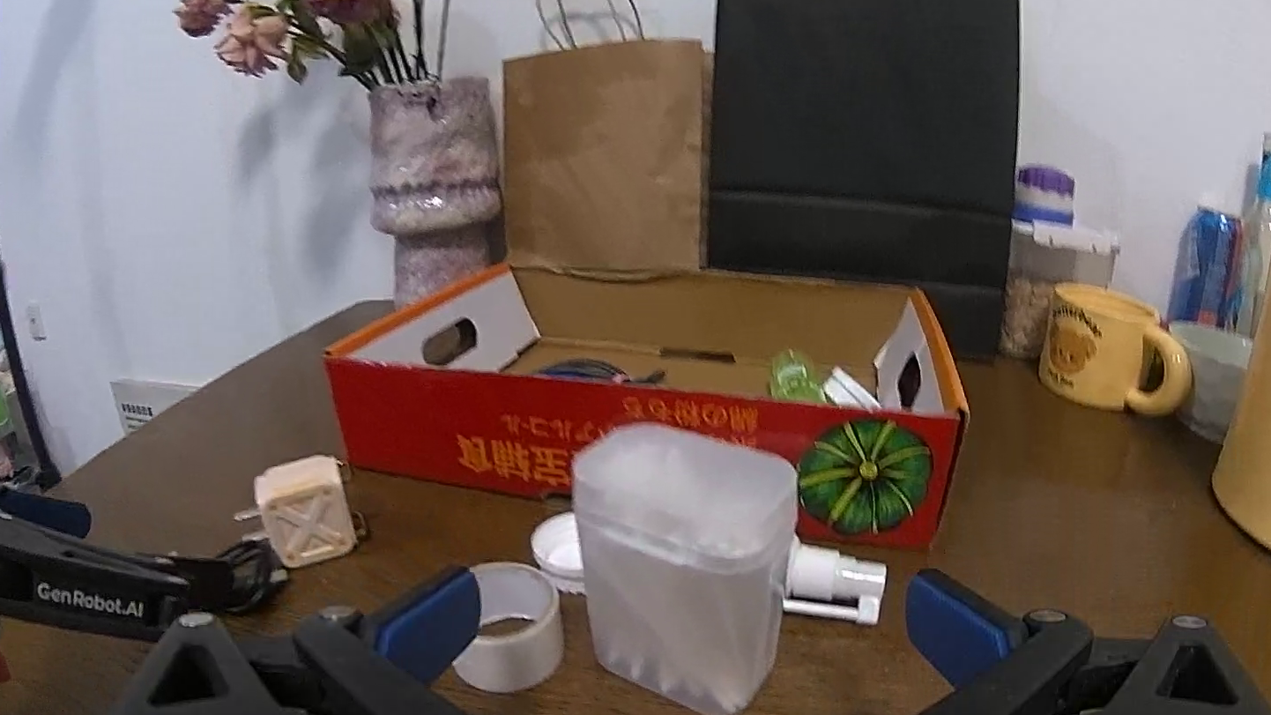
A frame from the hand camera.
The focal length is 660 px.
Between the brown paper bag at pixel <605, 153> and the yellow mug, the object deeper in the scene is the brown paper bag.
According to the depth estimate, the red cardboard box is 308 millimeters from the camera.
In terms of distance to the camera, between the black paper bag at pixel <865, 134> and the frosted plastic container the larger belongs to the black paper bag.
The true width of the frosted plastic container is 64 millimeters.
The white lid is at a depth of 265 millimeters.
